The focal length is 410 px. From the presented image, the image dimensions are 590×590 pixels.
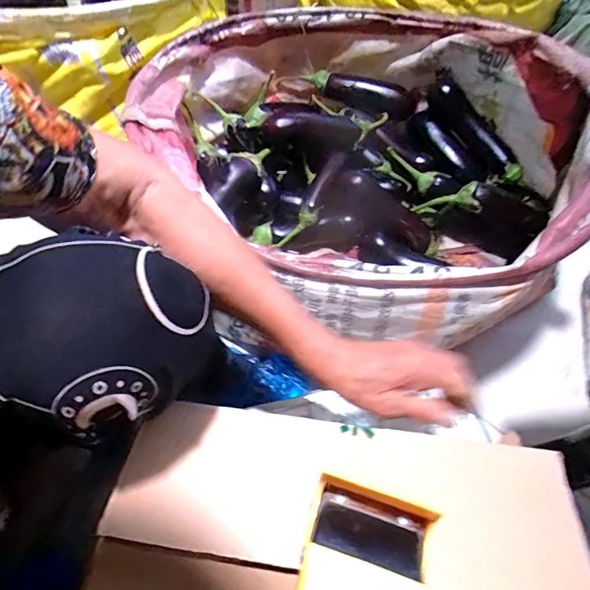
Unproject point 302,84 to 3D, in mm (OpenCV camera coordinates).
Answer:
(14, -417, 811)

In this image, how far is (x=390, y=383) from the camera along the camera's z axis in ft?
1.105

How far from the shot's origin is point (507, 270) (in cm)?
41.5

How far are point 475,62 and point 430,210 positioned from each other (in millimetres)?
242

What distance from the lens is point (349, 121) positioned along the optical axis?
0.716m

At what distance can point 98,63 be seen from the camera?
25.00 inches

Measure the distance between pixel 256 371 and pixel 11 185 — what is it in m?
0.421

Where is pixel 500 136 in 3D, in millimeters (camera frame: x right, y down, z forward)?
(351, -272, 703)

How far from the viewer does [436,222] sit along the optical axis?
722 mm

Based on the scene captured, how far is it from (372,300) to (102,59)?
0.570 meters

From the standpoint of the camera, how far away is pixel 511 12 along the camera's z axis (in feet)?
2.328

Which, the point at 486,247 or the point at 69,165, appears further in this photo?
the point at 486,247

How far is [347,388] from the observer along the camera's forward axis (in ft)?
1.122

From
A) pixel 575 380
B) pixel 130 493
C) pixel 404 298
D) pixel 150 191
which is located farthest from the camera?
pixel 575 380

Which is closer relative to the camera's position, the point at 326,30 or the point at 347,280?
the point at 347,280

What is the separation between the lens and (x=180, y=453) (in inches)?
10.94

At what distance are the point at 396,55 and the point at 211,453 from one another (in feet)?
2.414

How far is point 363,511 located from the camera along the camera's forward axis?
0.728ft

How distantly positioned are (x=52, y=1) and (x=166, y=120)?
10.02 inches

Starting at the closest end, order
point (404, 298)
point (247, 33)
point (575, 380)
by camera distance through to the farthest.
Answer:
point (404, 298)
point (575, 380)
point (247, 33)

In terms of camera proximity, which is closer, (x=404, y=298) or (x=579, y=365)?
(x=404, y=298)

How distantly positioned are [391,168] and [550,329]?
380 mm

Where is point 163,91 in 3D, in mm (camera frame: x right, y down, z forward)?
(-193, -298, 602)
